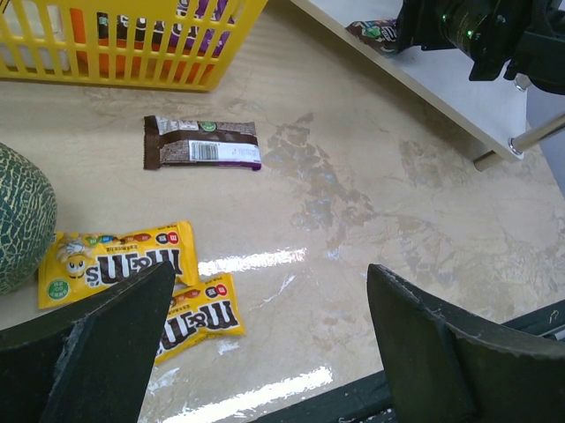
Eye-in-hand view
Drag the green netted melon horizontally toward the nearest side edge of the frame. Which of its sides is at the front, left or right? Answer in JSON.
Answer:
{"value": "left"}
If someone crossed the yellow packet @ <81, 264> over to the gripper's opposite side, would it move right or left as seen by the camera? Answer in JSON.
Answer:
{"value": "right"}
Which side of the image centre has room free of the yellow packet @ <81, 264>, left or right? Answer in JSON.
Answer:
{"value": "right"}
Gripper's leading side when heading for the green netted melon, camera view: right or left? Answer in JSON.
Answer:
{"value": "left"}
